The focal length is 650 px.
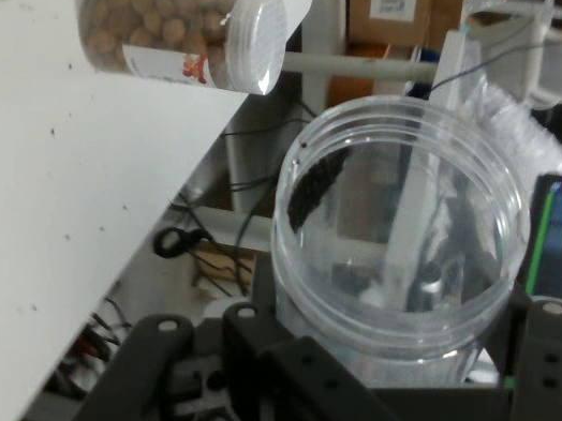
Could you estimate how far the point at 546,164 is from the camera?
1.912m

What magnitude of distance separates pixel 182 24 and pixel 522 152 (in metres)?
1.689

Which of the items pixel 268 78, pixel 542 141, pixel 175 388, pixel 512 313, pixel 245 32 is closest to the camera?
pixel 175 388

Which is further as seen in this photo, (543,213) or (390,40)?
(390,40)

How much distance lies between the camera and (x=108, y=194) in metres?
0.483

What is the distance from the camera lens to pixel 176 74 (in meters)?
0.414

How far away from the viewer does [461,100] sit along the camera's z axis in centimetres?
165.0

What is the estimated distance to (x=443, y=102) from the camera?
1.070m

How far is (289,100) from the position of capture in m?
1.527

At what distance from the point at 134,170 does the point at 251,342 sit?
401 millimetres

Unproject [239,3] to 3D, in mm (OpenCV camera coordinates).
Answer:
(-25, -124, 389)

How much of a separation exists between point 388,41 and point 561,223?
596mm

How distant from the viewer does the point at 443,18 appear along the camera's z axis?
1361 mm

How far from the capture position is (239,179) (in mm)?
1651

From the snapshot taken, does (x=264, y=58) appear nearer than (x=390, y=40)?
Yes

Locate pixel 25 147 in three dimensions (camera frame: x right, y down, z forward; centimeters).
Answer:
(-15.3, -3.8, 38.7)

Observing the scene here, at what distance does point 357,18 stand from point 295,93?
0.218 metres

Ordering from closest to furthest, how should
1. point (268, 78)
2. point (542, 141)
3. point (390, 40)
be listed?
point (268, 78), point (390, 40), point (542, 141)

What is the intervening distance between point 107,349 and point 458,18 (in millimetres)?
965

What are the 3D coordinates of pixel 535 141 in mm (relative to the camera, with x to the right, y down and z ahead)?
(738, -200, 1908)

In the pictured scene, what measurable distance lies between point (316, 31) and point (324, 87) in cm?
11.8

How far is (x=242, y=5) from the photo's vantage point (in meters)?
0.387

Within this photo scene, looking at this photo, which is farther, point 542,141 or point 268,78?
point 542,141
